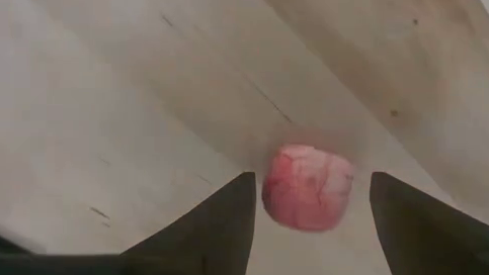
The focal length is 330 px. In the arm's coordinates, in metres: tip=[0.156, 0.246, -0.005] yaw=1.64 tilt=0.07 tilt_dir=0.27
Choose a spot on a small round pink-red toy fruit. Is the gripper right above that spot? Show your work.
Small round pink-red toy fruit: pixel (308, 191)
Spot straight below the gripper: (318, 181)
Gap right in the picture ≈ -0.004 m
Gap up in the picture ≈ 0.001 m
Picture right, in the arm's axes = (cos(yaw), sin(yaw)) = (cos(1.64), sin(1.64)) = (-0.069, 0.998)
Picture up, in the arm's axes = (-sin(yaw), cos(yaw)) = (-0.998, -0.069)
Move = gap right × picture right + gap up × picture up = -0.004 × (-0.069, 0.998) + 0.001 × (-0.998, -0.069) = (-0.001, -0.004) m
New position = tip + move = (0.156, 0.246) + (-0.001, -0.004) = (0.155, 0.242) m
Distance to move = √((-0.001)² + (-0.004)²) = 0.004 m
Lined up (within 0.02 m)? 0.004 < 0.02, so yes
